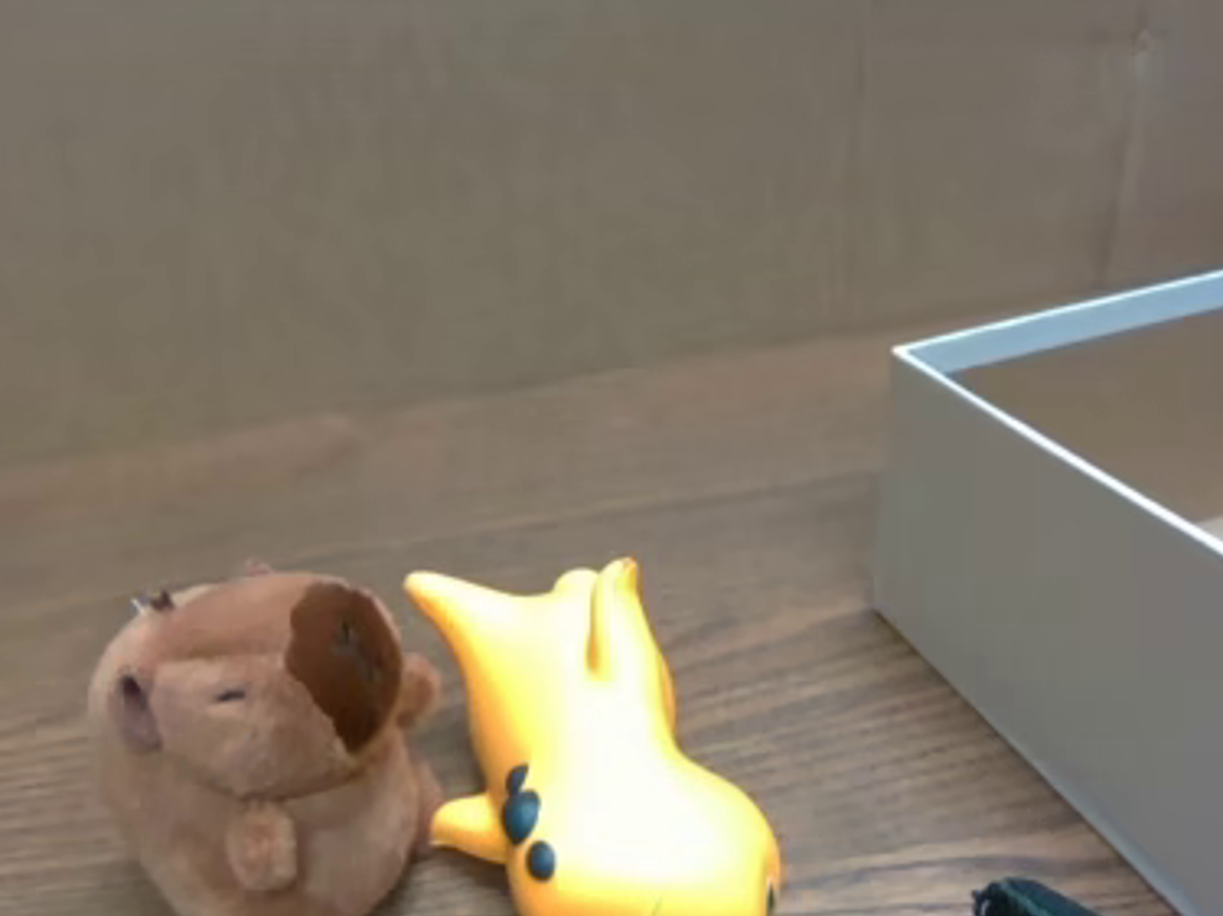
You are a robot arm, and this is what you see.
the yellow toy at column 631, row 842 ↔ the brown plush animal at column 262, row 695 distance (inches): 3.5
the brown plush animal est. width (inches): 4.0
